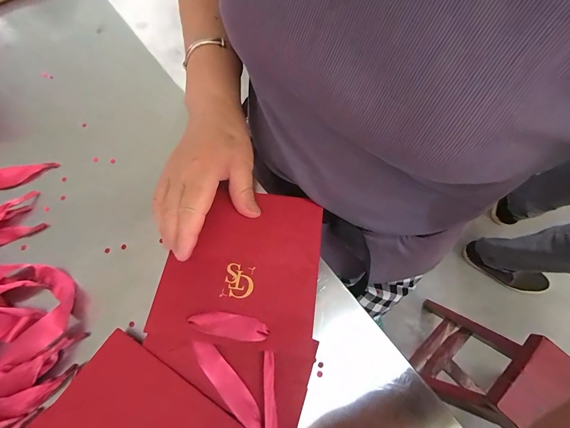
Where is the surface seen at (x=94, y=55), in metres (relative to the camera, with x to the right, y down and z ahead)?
(-0.243, -0.202, 0.345)

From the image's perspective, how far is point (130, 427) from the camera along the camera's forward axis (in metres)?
0.202

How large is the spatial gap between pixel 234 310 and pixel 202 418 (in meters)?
0.080

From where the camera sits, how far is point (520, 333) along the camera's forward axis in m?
0.920

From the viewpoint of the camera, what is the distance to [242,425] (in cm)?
20.5

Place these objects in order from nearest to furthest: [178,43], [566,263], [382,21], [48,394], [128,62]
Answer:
[382,21] → [48,394] → [128,62] → [566,263] → [178,43]

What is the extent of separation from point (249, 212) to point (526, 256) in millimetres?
1008

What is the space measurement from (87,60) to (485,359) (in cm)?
124.2

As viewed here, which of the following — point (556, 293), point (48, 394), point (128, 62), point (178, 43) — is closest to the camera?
point (48, 394)

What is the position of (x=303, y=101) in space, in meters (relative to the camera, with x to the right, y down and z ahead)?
(0.016, -0.097, 0.233)

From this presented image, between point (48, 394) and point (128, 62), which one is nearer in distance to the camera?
point (48, 394)

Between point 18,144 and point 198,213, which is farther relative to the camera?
point 18,144

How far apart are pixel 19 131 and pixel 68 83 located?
81 mm

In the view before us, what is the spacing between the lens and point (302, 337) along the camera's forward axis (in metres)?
0.223

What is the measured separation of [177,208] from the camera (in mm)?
230

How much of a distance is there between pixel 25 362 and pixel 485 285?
4.529 ft

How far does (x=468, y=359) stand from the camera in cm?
91.4

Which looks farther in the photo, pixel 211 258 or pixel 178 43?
pixel 178 43

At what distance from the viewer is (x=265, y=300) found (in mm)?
234

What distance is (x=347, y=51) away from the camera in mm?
214

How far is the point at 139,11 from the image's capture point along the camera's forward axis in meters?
1.498

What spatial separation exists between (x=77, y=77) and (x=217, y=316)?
347 mm

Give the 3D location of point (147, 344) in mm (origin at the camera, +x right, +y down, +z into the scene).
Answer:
(-115, 109, 228)
